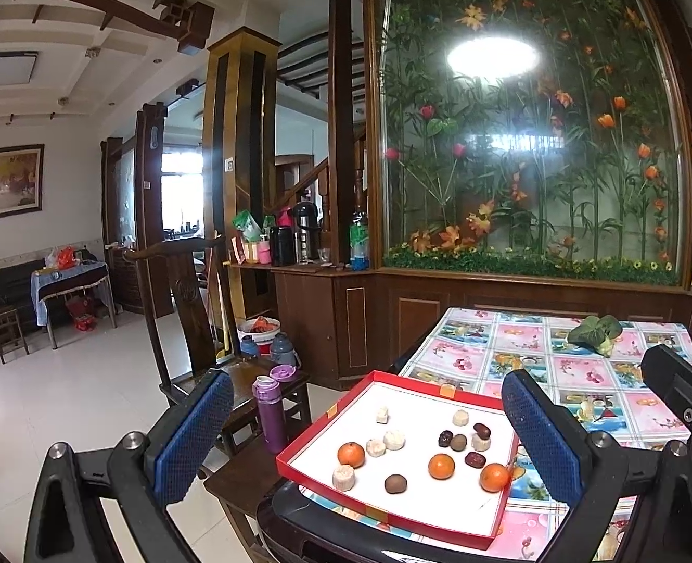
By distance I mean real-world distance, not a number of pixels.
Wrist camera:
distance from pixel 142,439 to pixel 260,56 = 2.77 m
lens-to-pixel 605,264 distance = 1.24 m
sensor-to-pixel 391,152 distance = 1.68 m
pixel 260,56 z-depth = 2.04 m
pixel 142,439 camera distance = 0.07 m
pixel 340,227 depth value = 1.85 m
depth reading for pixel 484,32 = 1.25 m
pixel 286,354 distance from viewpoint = 1.83 m
